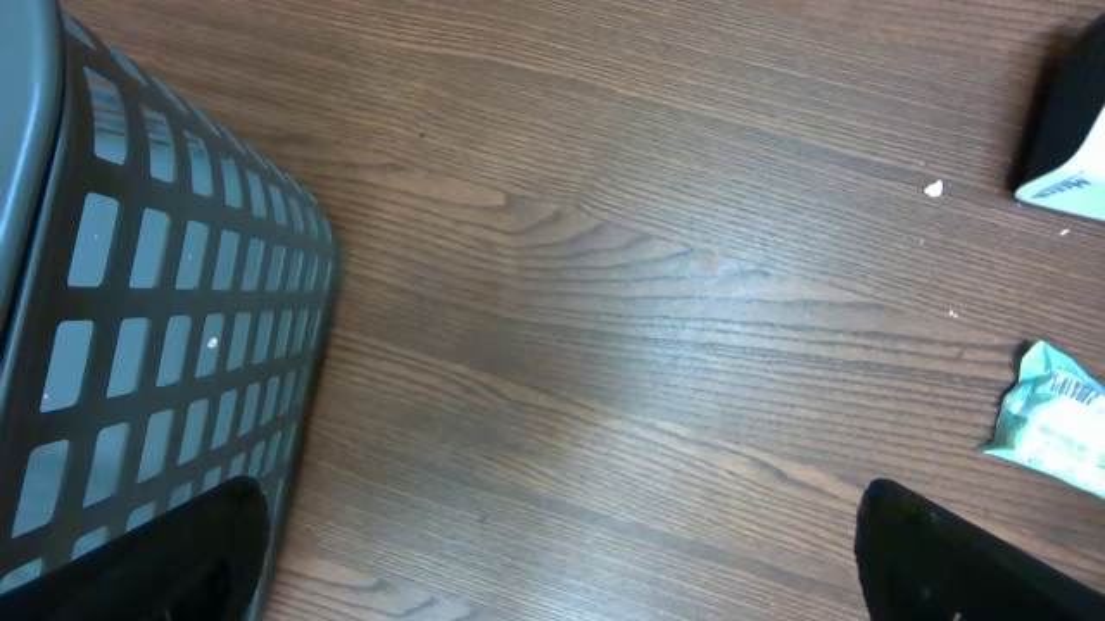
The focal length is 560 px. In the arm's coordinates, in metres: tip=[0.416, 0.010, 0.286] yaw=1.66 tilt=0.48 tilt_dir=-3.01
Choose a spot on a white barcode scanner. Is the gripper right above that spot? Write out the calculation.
White barcode scanner: at (1064, 166)
Going straight down, the gripper lands at: (562, 370)
Gap right in the picture ≈ 0.290 m
Gap up in the picture ≈ 0.127 m
Picture right, in the arm's axes = (cos(yaw), sin(yaw)) = (cos(1.66), sin(1.66)) = (-0.089, 0.996)
Picture up, in the arm's axes = (-sin(yaw), cos(yaw)) = (-0.996, -0.089)
Move = gap right × picture right + gap up × picture up = 0.290 × (-0.089, 0.996) + 0.127 × (-0.996, -0.089) = (-0.152, 0.278) m
Target = tip + move = (0.416, 0.010) + (-0.152, 0.278) = (0.264, 0.288) m
Length of the move = √((-0.152)² + 0.278²) = 0.317 m
Lined up (within 0.02 m)? 0.317 ≥ 0.02, so no
